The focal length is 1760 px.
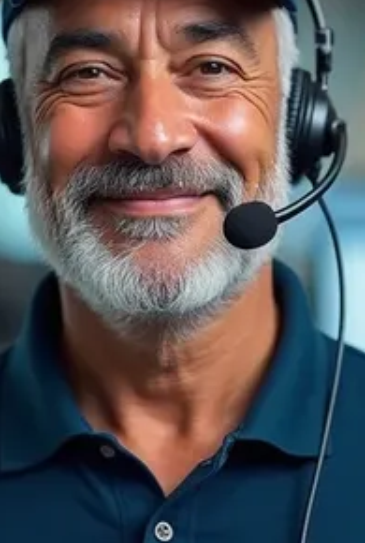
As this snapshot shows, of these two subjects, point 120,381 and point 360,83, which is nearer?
point 120,381

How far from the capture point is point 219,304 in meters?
1.29

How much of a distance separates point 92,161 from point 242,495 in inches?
10.4

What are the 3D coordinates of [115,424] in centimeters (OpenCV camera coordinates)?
(-5, 12, 133)

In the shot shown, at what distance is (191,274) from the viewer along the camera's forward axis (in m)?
1.26

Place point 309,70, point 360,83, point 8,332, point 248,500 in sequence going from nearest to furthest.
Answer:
point 248,500 < point 309,70 < point 8,332 < point 360,83

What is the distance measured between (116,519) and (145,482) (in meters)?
0.04

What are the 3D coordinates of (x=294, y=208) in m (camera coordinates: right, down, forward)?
(0.08, -0.05, 1.30)

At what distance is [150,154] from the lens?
1240mm

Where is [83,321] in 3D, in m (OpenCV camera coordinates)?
(-0.08, 0.04, 1.36)

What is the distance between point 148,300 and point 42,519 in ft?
0.57

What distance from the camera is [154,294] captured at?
1.26 m

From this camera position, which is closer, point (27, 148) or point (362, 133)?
point (27, 148)

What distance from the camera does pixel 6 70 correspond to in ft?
4.73

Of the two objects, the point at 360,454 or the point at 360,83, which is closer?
the point at 360,454

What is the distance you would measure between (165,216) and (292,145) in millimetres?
196

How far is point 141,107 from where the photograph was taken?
125 cm

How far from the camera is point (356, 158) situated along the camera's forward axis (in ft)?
59.1

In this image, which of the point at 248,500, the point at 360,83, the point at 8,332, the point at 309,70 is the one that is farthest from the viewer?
the point at 360,83

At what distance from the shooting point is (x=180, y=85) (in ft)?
4.20

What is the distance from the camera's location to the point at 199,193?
4.19 feet

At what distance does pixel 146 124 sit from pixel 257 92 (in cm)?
11

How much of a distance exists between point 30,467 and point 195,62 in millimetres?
318
